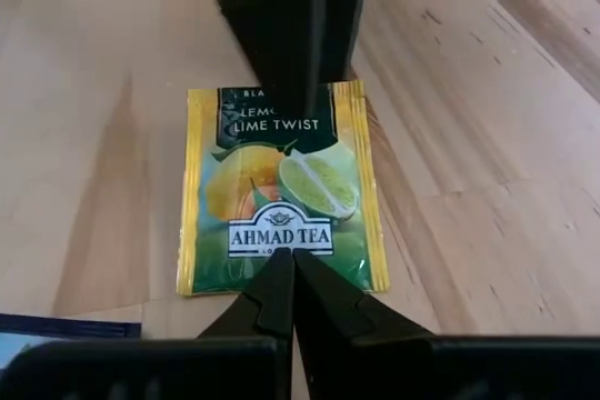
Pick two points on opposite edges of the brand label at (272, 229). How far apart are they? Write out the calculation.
Physical size ≈ 3.0 cm
Edges: (229, 230), (330, 228)
Size in the image = √((330 - 229)² + (230 - 228)²) = 101 px
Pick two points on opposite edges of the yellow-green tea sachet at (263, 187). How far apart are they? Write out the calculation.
Physical size ≈ 6.2 cm
Edges: (183, 190), (374, 185)
Size in the image = √((374 - 183)² + (190 - 185)²) = 191 px
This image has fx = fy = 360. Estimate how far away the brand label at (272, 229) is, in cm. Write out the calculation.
Distance from the camera = focal length · physical size / size in the image = 360 · 3.0 / 101 = 10.7 cm
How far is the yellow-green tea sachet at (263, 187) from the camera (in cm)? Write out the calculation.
Distance from the camera = focal length · physical size / size in the image = 360 · 6.2 / 191 = 11.7 cm
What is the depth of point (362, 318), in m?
0.07
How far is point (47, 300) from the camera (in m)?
0.10
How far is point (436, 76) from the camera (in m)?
0.15
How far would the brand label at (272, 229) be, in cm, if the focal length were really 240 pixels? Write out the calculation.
Distance from the camera = focal length · physical size / size in the image = 240 · 3.0 / 101 = 7.1 cm
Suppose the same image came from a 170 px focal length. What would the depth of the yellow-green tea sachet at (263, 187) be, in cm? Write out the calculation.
Distance from the camera = focal length · physical size / size in the image = 170 · 6.2 / 191 = 5.5 cm
